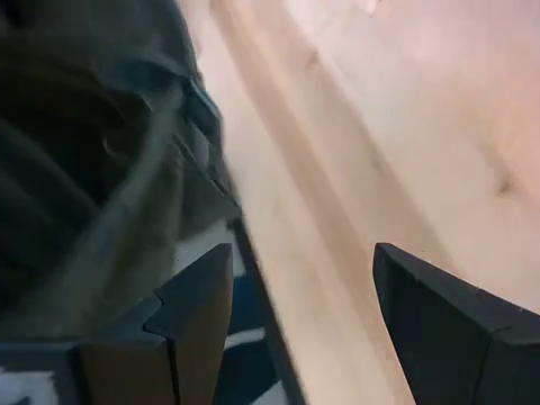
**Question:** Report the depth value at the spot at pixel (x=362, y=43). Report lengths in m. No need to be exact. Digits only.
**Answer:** 0.25

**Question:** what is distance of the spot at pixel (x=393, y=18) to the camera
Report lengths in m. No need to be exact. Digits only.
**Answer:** 0.23

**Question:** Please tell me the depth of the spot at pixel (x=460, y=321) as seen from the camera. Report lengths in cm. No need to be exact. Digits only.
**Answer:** 6

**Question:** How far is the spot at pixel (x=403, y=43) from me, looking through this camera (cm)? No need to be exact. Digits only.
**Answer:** 23

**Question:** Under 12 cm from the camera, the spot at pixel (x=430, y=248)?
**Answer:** No.

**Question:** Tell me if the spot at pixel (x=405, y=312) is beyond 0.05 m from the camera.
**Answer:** Yes.

